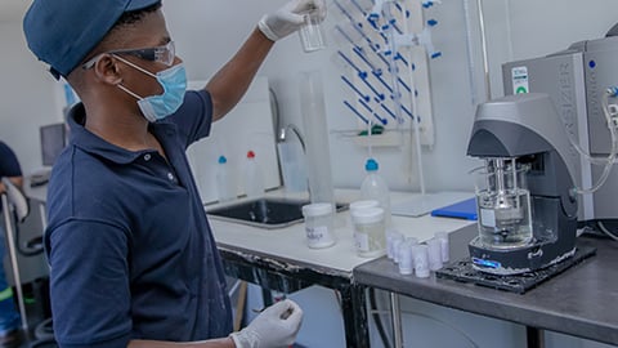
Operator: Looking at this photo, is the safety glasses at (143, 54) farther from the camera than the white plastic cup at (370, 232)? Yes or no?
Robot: No
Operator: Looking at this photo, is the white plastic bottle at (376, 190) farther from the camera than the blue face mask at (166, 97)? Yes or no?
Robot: Yes
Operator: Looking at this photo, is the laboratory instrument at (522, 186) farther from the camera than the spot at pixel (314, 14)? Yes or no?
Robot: No
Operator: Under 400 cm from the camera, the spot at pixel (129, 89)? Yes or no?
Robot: Yes
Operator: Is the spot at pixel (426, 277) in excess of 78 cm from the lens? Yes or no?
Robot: Yes
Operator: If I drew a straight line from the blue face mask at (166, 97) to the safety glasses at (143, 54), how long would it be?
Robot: About 95 mm apart.
